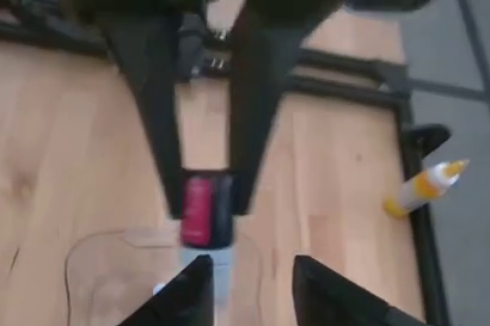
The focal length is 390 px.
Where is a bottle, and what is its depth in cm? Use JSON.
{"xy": [427, 186], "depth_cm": 45.9}
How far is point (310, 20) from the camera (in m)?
0.12
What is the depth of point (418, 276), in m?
0.49
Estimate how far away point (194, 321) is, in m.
0.07
